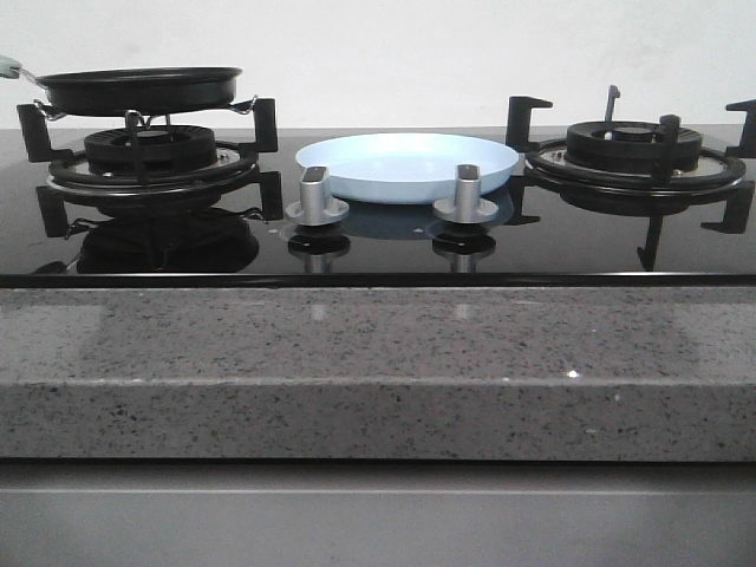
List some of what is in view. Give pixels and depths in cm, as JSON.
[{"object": "black glass cooktop", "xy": [383, 245], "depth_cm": 86.1}]
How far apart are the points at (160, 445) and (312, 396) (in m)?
0.071
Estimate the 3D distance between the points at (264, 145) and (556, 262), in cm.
48.8
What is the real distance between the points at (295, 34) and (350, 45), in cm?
7.1
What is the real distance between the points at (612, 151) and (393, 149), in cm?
19.9
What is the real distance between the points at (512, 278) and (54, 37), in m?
0.740
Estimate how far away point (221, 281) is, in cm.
31.4
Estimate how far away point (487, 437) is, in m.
0.242
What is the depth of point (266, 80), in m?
0.770
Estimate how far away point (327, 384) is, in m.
0.234
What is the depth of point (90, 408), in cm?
23.9
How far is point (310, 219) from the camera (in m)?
0.352
